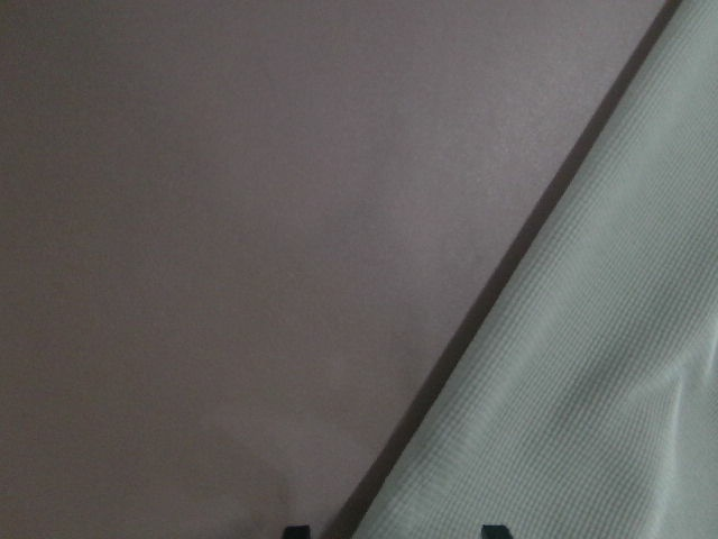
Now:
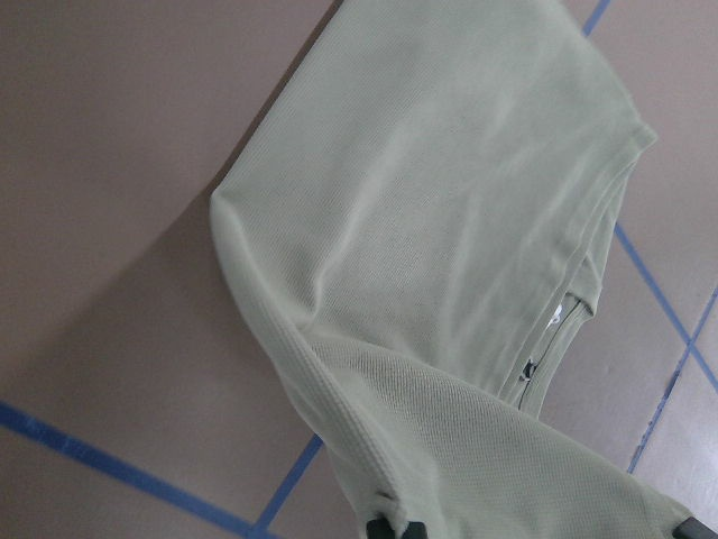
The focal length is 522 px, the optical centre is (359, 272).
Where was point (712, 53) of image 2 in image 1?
out of view
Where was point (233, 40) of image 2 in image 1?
[528, 51]
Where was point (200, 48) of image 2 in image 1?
[480, 62]
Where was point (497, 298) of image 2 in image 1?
out of view
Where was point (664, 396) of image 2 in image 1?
out of view
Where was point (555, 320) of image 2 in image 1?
out of view
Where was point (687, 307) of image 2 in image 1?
out of view
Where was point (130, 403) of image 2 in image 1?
out of view
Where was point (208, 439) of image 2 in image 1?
out of view
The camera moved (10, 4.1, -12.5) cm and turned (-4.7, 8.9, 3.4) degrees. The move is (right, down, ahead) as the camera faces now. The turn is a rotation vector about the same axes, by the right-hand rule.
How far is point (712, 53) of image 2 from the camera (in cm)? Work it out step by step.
Match in image 1: out of view, so can't triangulate
Depth by eye ≈ 58.9 cm
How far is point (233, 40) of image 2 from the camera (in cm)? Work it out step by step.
Match in image 1: (528, 51)
Lens distortion: small
Without the rotation = (528, 51) rotated by (4.7, -8.9, -3.4) degrees = (432, 0)
Parallax in x = 432 - 233 = 199 px
Pixels from centre = 432 - 359 = 73 px
Depth = (focal length * move right - pixels from centre * move ahead) / parallax = (522 * 10 - 73 * (-12.5)) / 199 = (5220 - (-912.5)) / 199 = 6132.5 / 199 = 30.8 cm
